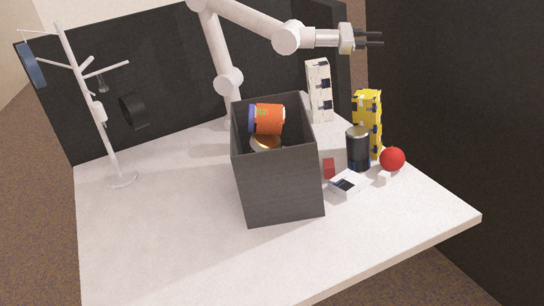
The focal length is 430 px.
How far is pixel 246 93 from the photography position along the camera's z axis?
169.6 centimetres

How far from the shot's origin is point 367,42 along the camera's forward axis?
1.190 metres

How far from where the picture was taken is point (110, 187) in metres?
1.335

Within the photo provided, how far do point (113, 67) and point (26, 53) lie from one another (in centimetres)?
22.3

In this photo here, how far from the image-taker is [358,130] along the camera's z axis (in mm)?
1179

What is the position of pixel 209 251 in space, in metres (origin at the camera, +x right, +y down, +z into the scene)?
(-0.151, 0.240, 1.043)

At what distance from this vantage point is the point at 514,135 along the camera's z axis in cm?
125.2

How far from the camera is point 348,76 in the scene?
2.265 m

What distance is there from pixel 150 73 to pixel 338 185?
0.799 m

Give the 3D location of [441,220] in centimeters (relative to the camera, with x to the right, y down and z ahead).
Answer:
(39.9, 16.0, 101.1)

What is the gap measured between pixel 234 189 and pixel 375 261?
475 millimetres

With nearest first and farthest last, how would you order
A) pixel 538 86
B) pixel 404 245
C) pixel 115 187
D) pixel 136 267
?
1. pixel 404 245
2. pixel 136 267
3. pixel 538 86
4. pixel 115 187

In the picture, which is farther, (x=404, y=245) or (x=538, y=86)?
(x=538, y=86)

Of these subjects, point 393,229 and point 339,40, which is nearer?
point 393,229

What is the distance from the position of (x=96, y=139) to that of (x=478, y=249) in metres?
1.447

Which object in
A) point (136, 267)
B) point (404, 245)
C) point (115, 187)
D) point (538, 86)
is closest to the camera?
point (404, 245)

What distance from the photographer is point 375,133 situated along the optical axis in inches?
47.61

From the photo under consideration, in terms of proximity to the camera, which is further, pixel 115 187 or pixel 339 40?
pixel 115 187

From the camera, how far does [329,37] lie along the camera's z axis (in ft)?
3.882

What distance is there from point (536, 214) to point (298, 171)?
30.92 inches

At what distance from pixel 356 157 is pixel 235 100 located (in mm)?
520

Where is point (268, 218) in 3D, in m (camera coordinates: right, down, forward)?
(-0.008, 0.164, 1.075)

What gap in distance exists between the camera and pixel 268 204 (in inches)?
41.45
